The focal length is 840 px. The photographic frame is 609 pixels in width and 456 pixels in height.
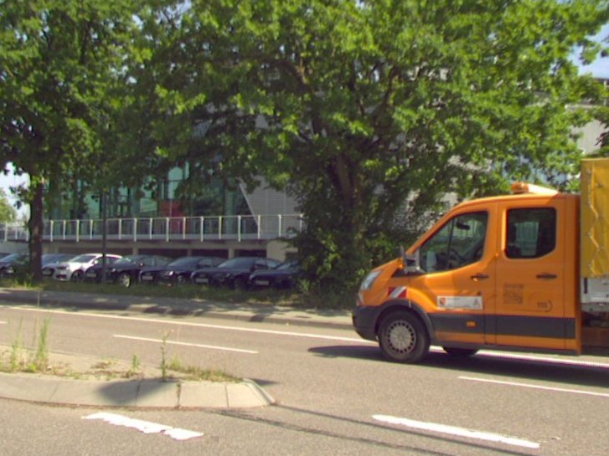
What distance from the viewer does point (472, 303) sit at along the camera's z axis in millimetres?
10578

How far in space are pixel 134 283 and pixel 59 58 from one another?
732 centimetres

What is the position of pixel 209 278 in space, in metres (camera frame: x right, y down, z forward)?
(-3.19, 1.64, 27.68)

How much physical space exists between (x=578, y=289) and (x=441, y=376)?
1824mm

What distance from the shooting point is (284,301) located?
21795mm

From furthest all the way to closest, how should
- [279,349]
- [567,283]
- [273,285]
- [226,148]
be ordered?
1. [273,285]
2. [226,148]
3. [279,349]
4. [567,283]

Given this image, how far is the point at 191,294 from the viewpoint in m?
24.2

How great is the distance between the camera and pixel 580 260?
990 cm

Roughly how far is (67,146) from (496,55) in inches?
546

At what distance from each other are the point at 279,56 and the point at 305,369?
11.6m

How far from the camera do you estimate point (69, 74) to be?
2447 centimetres

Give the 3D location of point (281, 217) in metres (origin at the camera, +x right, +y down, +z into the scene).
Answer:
(-1.37, -0.58, 45.69)

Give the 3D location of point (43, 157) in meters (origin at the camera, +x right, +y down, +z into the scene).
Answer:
(-9.31, -2.45, 28.96)

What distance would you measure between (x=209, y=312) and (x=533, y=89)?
9035mm

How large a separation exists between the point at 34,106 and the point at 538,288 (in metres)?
18.9

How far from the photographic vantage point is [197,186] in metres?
21.1

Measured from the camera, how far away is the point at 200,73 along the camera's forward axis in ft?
67.3

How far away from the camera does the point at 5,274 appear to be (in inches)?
1323

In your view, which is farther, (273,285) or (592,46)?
(273,285)

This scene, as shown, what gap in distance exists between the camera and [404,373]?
33.7ft

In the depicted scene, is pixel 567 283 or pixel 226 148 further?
pixel 226 148

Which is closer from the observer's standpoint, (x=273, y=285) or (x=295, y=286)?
(x=295, y=286)

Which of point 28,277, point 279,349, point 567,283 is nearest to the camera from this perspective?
point 567,283
